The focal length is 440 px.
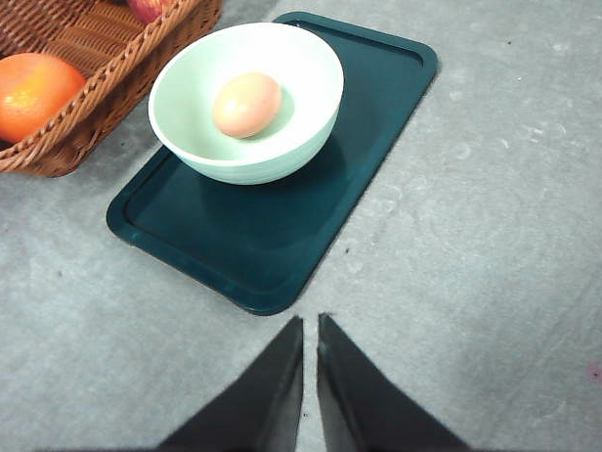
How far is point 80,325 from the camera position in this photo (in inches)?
11.80

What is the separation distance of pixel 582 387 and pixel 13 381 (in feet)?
1.12

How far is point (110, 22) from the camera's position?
1.482ft

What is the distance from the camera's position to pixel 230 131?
1.061 ft

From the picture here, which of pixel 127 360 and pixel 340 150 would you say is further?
pixel 340 150

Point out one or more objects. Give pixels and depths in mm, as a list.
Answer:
- green bowl [247, 100]: 317 mm
- tray [282, 236]: 309 mm

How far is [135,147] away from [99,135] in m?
0.03

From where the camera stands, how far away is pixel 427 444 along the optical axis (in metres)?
0.07

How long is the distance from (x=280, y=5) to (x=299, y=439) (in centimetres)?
39.4

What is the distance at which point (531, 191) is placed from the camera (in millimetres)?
305

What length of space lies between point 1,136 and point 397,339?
12.40 inches

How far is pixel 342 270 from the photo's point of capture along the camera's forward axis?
29.5cm

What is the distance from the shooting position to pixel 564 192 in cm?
30.1

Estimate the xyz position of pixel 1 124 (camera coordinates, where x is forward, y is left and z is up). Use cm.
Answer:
(32.2, 21.5, 7.3)

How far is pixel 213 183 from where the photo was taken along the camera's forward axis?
34.1 centimetres

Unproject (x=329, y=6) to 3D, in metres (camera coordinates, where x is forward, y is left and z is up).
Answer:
(0.434, -0.028, 0.215)

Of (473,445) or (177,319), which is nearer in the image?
(473,445)

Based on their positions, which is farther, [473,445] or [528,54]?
[528,54]
